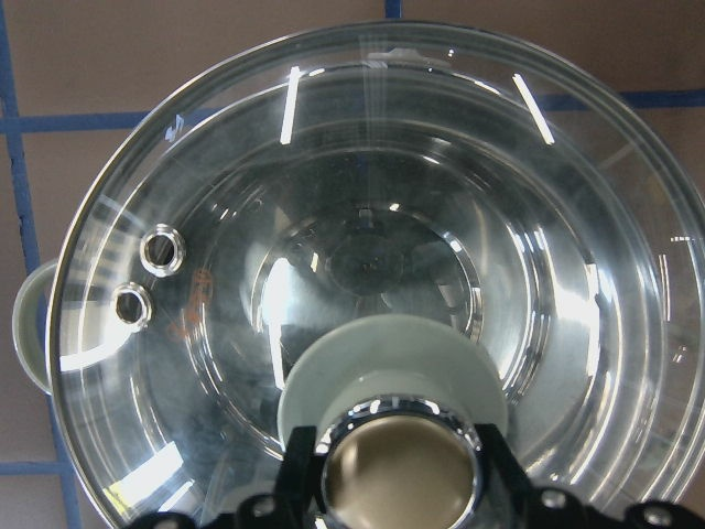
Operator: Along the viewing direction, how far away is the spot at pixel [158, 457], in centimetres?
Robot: 21.7 centimetres or so.
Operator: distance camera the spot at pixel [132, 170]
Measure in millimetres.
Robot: The spot at pixel [132, 170] sits about 181 millimetres away.
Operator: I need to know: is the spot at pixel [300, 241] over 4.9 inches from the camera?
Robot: Yes
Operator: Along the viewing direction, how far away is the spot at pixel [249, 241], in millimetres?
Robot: 255 millimetres, roughly.
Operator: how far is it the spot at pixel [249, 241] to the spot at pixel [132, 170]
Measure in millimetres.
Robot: About 81 millimetres, straight-line.
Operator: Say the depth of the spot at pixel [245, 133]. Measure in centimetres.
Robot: 20.3 centimetres, roughly.
